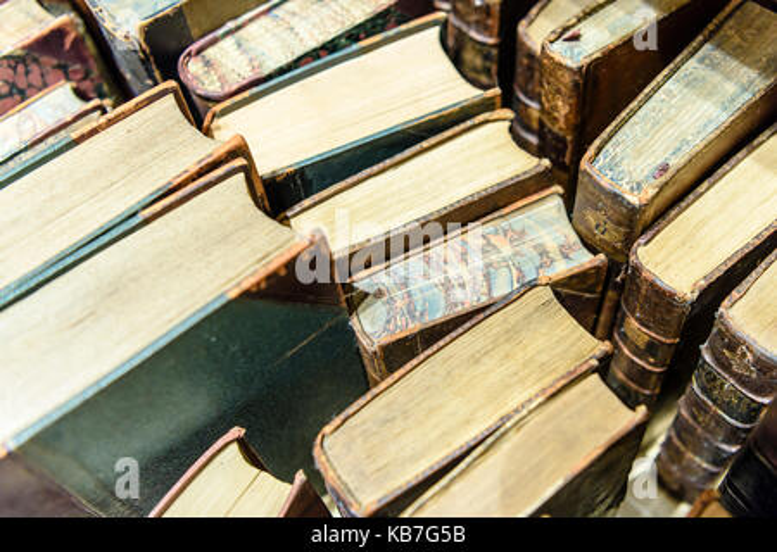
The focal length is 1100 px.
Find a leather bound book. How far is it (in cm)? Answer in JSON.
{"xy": [453, 401], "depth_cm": 42.8}
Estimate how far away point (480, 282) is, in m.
0.46
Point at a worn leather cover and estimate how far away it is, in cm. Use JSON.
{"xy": [361, 149], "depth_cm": 48.8}
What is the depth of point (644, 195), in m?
0.45
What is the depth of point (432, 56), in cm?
51.4
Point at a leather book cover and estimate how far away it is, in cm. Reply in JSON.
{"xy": [470, 280], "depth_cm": 45.7}
